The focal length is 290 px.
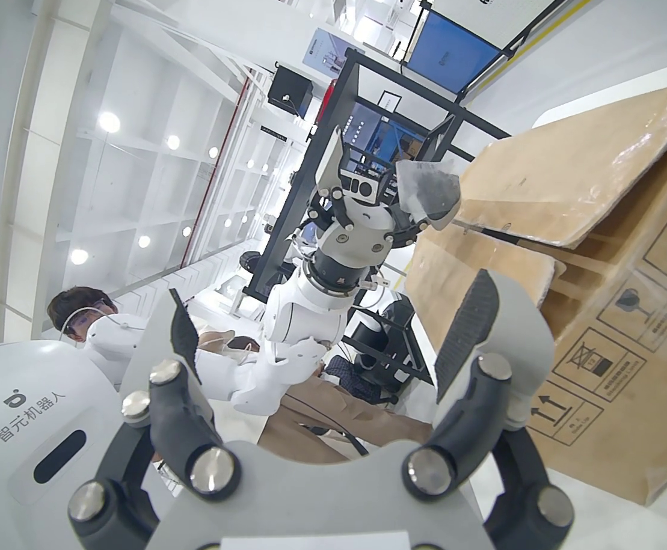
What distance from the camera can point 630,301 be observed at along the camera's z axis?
0.148 metres

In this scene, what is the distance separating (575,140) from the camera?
0.660ft

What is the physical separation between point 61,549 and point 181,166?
216.14 inches

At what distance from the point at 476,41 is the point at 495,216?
3.737 m

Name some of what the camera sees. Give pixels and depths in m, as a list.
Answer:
- box [619,304]: 0.150 m

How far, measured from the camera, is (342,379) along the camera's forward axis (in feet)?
4.638

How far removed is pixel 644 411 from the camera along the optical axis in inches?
6.59

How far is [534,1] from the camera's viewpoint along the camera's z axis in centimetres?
207.8

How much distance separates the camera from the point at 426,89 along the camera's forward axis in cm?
75.8

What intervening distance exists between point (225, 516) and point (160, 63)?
5543 millimetres

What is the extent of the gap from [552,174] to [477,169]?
0.174 metres

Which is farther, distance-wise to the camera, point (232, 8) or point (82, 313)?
point (232, 8)

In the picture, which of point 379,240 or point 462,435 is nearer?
point 462,435

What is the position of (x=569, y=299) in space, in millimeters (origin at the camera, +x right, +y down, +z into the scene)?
(138, 15, 165)

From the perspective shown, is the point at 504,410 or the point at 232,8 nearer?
the point at 504,410

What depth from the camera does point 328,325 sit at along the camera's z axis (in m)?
0.365

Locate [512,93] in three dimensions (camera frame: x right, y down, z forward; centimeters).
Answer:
(155.9, -156.9, 233.1)

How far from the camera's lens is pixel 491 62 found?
2.938 m
